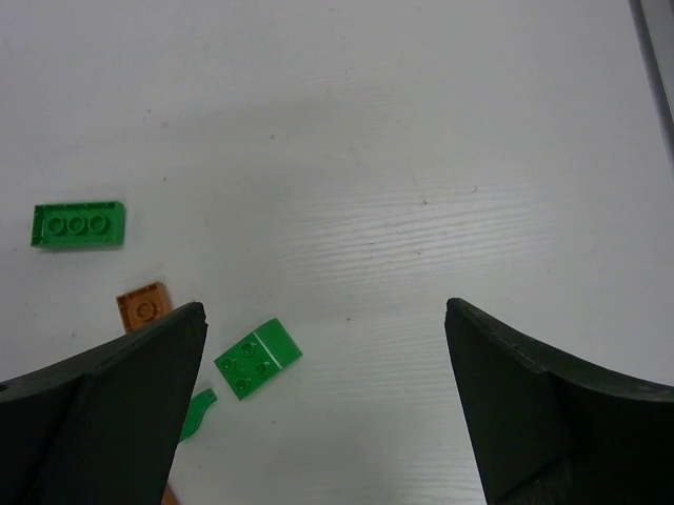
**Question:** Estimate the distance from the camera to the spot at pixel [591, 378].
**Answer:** 3.0 inches

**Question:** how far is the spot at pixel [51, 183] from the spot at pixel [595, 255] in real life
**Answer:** 16.0 inches

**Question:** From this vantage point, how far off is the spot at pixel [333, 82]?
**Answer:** 12.6 inches

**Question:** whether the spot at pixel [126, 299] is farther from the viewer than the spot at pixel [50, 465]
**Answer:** yes

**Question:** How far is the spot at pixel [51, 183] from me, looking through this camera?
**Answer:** 12.6 inches

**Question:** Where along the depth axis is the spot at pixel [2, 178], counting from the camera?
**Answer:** 12.7 inches

